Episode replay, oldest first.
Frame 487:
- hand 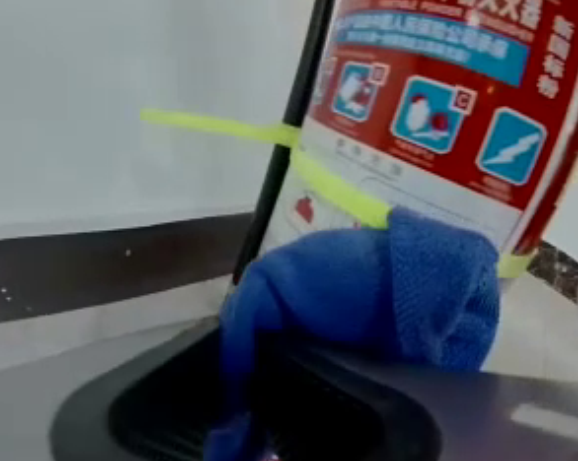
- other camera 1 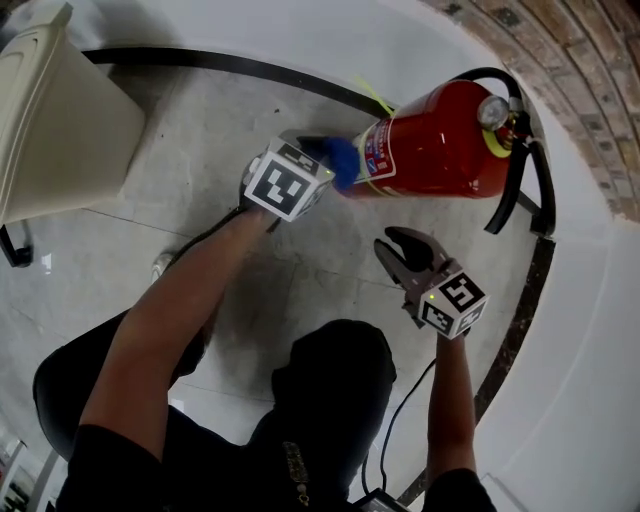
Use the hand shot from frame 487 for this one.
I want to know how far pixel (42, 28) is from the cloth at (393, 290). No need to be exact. 23 cm
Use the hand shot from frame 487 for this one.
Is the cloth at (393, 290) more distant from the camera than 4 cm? yes
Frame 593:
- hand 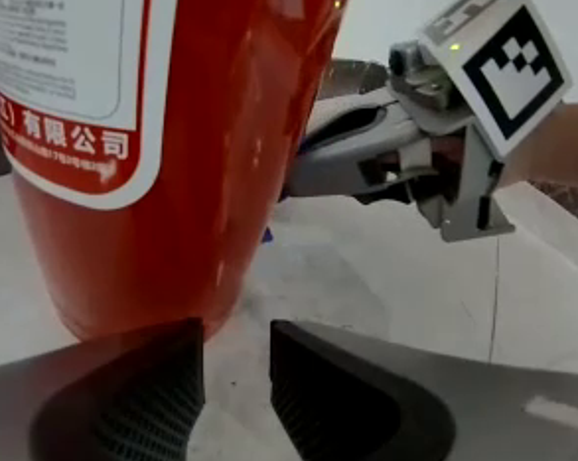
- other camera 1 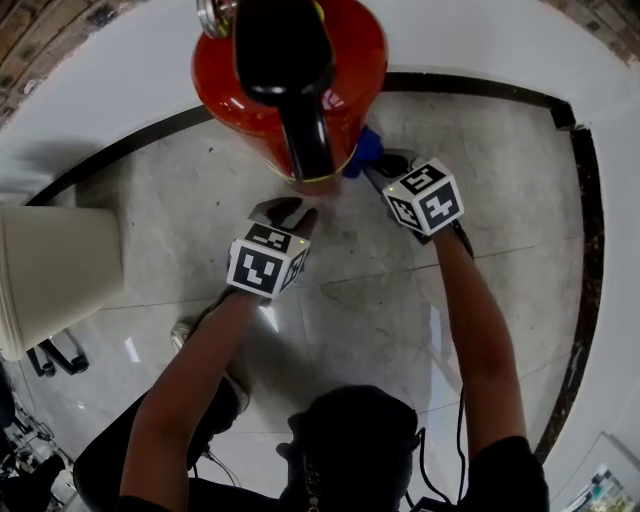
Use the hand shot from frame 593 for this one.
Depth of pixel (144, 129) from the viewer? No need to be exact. 6 cm
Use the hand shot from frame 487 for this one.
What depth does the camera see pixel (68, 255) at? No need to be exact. 19 cm
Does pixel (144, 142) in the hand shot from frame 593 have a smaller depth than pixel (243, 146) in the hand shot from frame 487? yes
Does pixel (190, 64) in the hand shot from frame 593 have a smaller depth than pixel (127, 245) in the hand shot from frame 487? yes
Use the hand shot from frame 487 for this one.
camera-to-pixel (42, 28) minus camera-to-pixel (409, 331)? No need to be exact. 3 cm
